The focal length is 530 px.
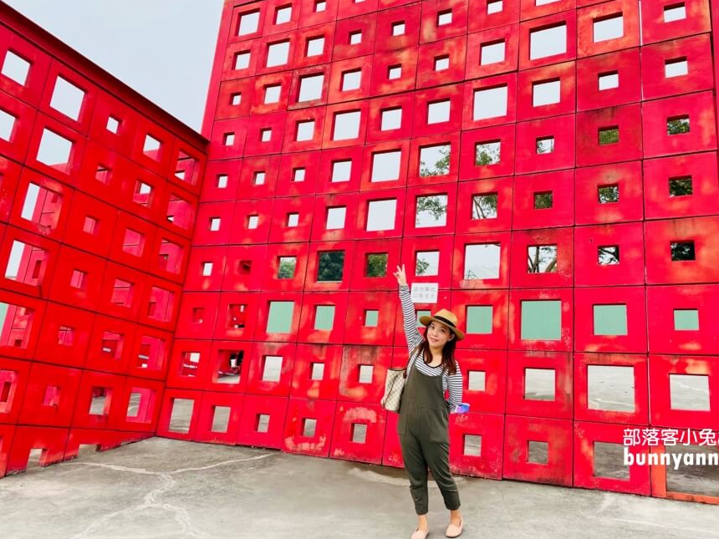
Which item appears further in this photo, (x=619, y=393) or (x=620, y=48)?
(x=619, y=393)

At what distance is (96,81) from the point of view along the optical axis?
7776mm

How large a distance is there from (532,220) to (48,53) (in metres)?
6.89

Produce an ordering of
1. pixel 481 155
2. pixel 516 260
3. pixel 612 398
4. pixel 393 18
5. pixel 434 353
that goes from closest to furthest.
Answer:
pixel 434 353 < pixel 516 260 < pixel 393 18 < pixel 612 398 < pixel 481 155

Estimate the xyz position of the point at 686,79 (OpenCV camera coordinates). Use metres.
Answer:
(4.07, -2.36, 6.48)

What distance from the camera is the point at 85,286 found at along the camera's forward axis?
760 cm

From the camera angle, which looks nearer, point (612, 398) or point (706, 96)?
point (706, 96)

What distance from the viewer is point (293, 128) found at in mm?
9024

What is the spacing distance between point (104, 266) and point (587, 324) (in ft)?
21.9

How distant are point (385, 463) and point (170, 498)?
2.65 meters

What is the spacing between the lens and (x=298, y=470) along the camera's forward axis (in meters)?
6.68

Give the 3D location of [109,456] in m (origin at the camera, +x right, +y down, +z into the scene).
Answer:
(-3.42, 2.56, 7.31)

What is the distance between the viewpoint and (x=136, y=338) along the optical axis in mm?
8204

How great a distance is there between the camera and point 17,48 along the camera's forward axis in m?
6.82

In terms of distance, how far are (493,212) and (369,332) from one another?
12242 mm

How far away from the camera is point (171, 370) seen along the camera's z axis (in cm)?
862

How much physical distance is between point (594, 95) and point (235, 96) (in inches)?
243

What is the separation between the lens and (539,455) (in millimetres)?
7075

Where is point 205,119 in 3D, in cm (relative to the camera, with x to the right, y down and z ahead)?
(-288, -281, 984)

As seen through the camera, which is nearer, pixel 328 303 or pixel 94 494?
pixel 94 494

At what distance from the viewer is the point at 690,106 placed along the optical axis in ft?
20.9

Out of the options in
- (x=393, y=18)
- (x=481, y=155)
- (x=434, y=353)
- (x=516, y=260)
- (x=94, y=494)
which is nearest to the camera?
(x=434, y=353)

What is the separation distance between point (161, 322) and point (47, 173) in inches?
111
